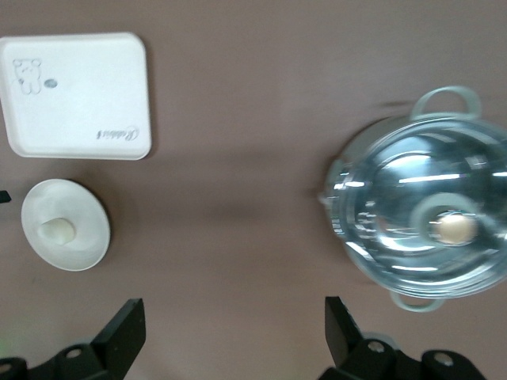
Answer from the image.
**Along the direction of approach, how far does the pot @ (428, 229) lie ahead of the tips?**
I'd say 18.7 cm.

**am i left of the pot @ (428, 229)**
yes

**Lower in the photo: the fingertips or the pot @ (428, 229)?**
The fingertips are lower in the photo.

